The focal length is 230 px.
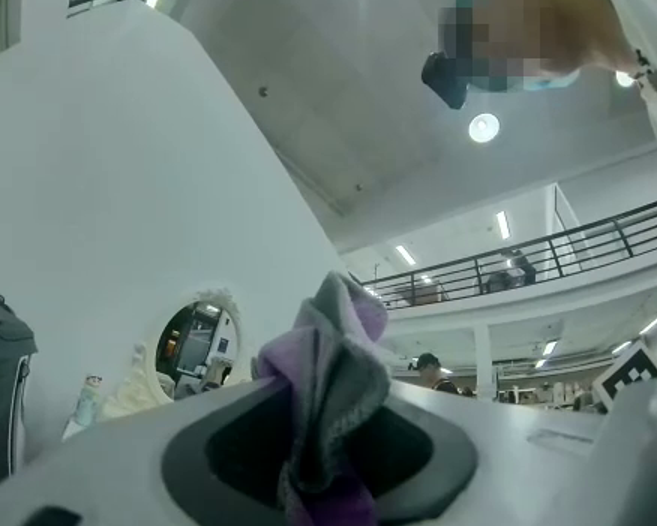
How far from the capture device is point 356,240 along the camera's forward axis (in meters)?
6.015

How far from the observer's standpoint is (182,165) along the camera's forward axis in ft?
3.991

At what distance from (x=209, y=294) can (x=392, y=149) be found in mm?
4825

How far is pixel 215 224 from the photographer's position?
131.8 centimetres

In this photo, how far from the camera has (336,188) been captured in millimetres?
5715

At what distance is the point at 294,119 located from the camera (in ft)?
14.226

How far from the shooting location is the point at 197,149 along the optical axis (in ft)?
4.363

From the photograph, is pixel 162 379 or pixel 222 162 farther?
pixel 222 162

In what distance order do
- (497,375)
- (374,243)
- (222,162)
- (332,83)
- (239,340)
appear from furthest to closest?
(374,243) > (332,83) > (497,375) > (222,162) > (239,340)

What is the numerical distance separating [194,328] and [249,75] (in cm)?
483.9

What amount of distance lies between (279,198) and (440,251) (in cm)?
467.7

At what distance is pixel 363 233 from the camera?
588.3 centimetres

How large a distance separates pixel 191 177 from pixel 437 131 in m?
4.716

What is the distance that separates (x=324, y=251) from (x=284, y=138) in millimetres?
3868

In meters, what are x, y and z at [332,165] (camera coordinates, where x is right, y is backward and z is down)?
(0.114, -5.213, -2.337)

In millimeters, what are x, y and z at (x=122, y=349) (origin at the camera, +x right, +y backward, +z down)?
(-944, -765, 404)

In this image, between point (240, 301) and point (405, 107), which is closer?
point (240, 301)

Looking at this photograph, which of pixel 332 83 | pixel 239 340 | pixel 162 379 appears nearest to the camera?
pixel 162 379

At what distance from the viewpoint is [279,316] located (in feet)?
5.026

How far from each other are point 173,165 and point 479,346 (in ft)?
14.553

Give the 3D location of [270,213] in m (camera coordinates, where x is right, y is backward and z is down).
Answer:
(-0.451, -1.727, -0.394)

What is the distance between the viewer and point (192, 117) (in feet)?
4.416

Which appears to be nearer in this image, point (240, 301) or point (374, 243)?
point (240, 301)
